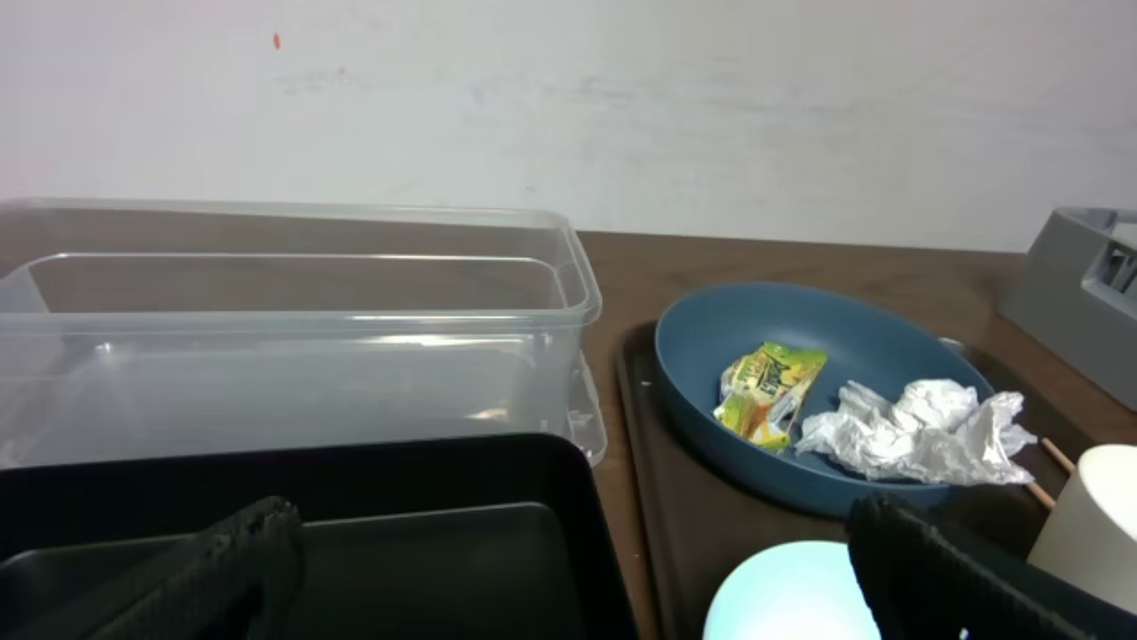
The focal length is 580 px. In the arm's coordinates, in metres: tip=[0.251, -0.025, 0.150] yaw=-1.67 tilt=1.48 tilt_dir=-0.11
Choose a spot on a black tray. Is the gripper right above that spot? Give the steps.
Black tray: at (459, 544)
Spot straight below the gripper: below the image
Error right in the image ≈ -0.036 m
Error up in the image ≈ 0.118 m
Image right, in the arm's axes = (cos(yaw), sin(yaw)) = (cos(-1.67), sin(-1.67)) = (-0.099, -0.995)
Image up, in the arm's axes = (-sin(yaw), cos(yaw)) = (0.995, -0.099)
Move = error right × image right + error up × image up = -0.036 × (-0.099, -0.995) + 0.118 × (0.995, -0.099) = (0.121, 0.024) m
Goal = tip + move = (0.251, -0.025) + (0.121, 0.024) = (0.372, -0.001) m
Length of the move = √(0.121² + 0.024²) = 0.123 m
Lined up (within 0.02 m)? 0.123 ≥ 0.02, so no
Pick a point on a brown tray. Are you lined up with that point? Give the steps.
Brown tray: at (713, 523)
Spot straight below the gripper: below the image
Error right in the image ≈ 0.093 m
Error up in the image ≈ 0.140 m
Image right, in the arm's axes = (cos(yaw), sin(yaw)) = (cos(-1.67), sin(-1.67)) = (-0.099, -0.995)
Image up, in the arm's axes = (-sin(yaw), cos(yaw)) = (0.995, -0.099)
Move = error right × image right + error up × image up = 0.093 × (-0.099, -0.995) + 0.140 × (0.995, -0.099) = (0.130, -0.106) m
Goal = tip + move = (0.251, -0.025) + (0.130, -0.106) = (0.381, -0.131) m
Length of the move = √(0.130² + (-0.106)²) = 0.168 m
Lined up (within 0.02 m)? 0.168 ≥ 0.02, so no
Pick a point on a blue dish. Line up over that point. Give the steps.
Blue dish: at (732, 317)
Spot straight below the gripper: below the image
Error right in the image ≈ 0.133 m
Error up in the image ≈ 0.300 m
Image right, in the arm's axes = (cos(yaw), sin(yaw)) = (cos(-1.67), sin(-1.67)) = (-0.099, -0.995)
Image up, in the arm's axes = (-sin(yaw), cos(yaw)) = (0.995, -0.099)
Move = error right × image right + error up × image up = 0.133 × (-0.099, -0.995) + 0.300 × (0.995, -0.099) = (0.285, -0.162) m
Goal = tip + move = (0.251, -0.025) + (0.285, -0.162) = (0.536, -0.187) m
Length of the move = √(0.285² + (-0.162)²) = 0.328 m
Lined up to begin with (within 0.02 m)? 0.328 ≥ 0.02, so no
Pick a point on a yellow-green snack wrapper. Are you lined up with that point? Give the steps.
Yellow-green snack wrapper: at (779, 370)
Spot straight below the gripper: below the image
Error right in the image ≈ 0.158 m
Error up in the image ≈ 0.256 m
Image right, in the arm's axes = (cos(yaw), sin(yaw)) = (cos(-1.67), sin(-1.67)) = (-0.099, -0.995)
Image up, in the arm's axes = (-sin(yaw), cos(yaw)) = (0.995, -0.099)
Move = error right × image right + error up × image up = 0.158 × (-0.099, -0.995) + 0.256 × (0.995, -0.099) = (0.239, -0.183) m
Goal = tip + move = (0.251, -0.025) + (0.239, -0.183) = (0.490, -0.208) m
Length of the move = √(0.239² + (-0.183)²) = 0.301 m
Lined up (within 0.02 m)? 0.301 ≥ 0.02, so no
